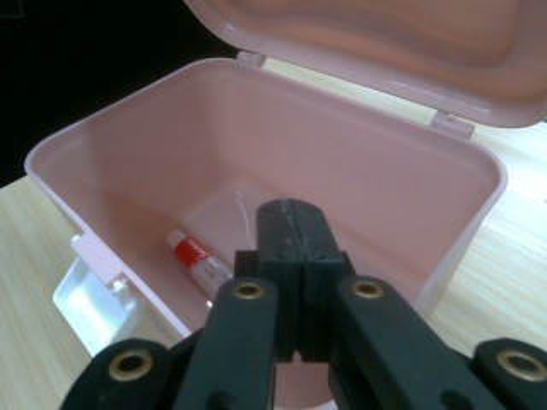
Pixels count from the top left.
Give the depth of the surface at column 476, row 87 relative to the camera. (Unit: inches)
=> It's roughly 7.1 inches from the lens.
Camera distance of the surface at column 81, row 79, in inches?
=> Around 22.8 inches.
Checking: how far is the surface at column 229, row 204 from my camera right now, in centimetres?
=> It's about 33.9 centimetres away.
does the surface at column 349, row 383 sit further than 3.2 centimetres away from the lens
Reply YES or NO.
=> YES
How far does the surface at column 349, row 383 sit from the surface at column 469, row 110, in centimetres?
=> My estimate is 16.1 centimetres.
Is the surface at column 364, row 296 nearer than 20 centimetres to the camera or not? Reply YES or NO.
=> YES
